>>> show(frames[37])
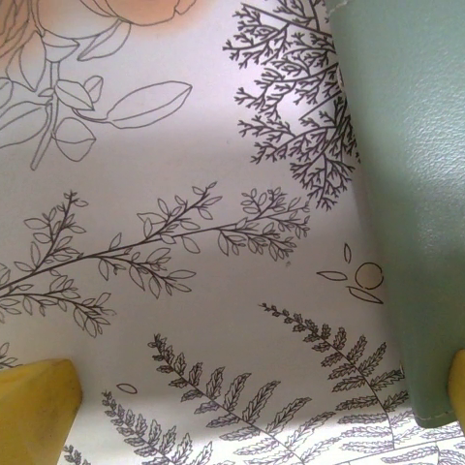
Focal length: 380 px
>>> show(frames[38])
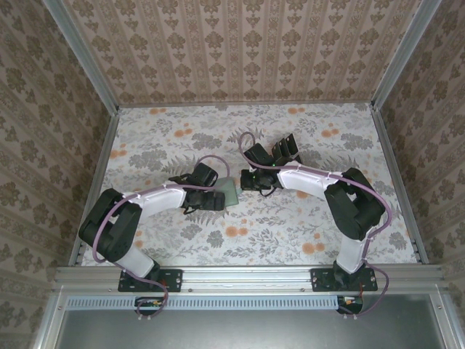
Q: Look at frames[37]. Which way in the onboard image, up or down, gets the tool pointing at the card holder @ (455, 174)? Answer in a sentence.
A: I'd say up.
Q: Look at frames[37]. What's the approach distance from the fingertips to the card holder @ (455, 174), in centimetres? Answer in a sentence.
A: It's 0.8 centimetres.
